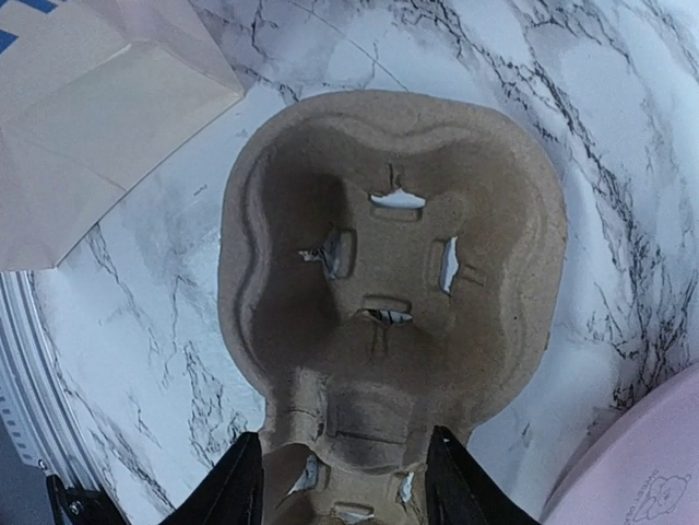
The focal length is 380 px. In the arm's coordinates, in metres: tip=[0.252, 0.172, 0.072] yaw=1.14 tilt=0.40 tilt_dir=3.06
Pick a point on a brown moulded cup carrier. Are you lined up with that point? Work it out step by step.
Brown moulded cup carrier: at (357, 385)
Spot straight below the gripper: (353, 418)
Offset right in the picture ≈ 0.002 m
Offset up in the picture ≈ 0.011 m
Picture right, in the arm's axes = (cos(yaw), sin(yaw)) = (cos(1.14), sin(1.14)) = (0.418, 0.909)
Picture up, in the arm's axes = (-sin(yaw), cos(yaw)) = (-0.909, 0.418)
Move = offset right * picture right + offset up * picture up = 0.002 * (0.418, 0.909) + 0.011 * (-0.909, 0.418) = (-0.009, 0.006) m
New position = tip + move = (0.252, 0.172) + (-0.009, 0.006) = (0.243, 0.178) m
Distance to move = sqrt((-0.009)^2 + 0.006^2) = 0.011 m
Lined up (within 0.02 m)? 0.011 < 0.02, so yes
